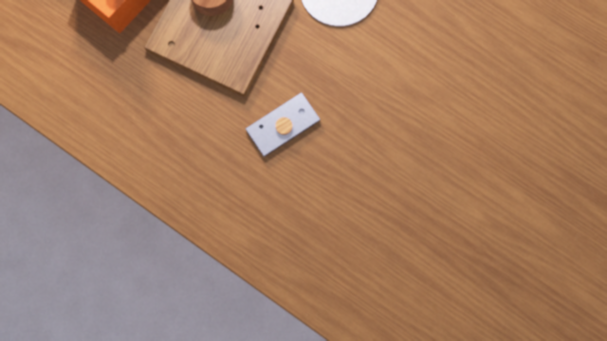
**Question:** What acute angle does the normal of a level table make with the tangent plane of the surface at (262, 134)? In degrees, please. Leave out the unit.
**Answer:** 90

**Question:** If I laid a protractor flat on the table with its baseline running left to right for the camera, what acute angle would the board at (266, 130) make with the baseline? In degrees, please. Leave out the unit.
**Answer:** 34

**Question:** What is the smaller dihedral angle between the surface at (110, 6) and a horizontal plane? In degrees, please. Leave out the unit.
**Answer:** 1

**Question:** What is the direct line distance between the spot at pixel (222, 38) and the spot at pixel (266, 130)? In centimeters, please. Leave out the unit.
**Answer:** 11.3

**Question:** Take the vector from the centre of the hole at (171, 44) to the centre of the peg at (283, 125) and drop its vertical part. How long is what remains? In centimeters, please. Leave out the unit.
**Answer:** 15.4

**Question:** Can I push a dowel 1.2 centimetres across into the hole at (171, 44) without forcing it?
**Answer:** nope

